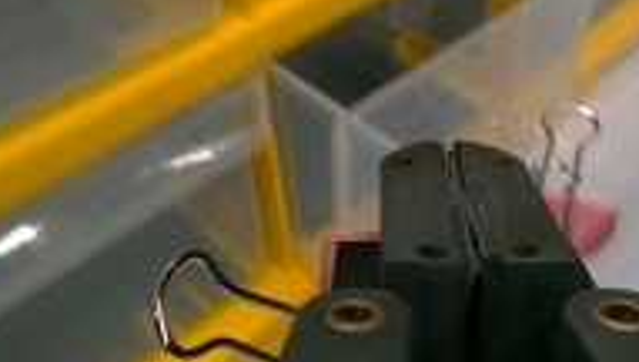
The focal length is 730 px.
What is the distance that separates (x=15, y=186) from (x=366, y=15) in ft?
0.359

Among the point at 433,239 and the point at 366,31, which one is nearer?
the point at 433,239

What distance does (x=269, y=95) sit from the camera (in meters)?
0.187

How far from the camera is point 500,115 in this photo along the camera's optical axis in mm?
230

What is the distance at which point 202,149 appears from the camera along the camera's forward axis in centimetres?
17.3

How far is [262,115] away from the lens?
0.185 m

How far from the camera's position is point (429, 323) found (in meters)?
0.084

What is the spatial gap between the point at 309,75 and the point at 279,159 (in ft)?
0.081

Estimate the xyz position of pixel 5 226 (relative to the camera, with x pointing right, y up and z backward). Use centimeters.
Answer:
(-6.1, -0.9, -14.9)

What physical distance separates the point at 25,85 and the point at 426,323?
0.098 m

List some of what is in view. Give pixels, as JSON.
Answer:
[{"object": "pink binder clip", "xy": [583, 222]}]

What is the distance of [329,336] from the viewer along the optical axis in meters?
0.073

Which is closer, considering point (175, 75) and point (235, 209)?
point (175, 75)

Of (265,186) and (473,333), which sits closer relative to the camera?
(473,333)

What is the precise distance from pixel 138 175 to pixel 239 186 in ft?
0.154

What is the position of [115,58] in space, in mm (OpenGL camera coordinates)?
(-41, 25, -155)

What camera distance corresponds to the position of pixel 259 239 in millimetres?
228

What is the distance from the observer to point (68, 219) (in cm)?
15.7
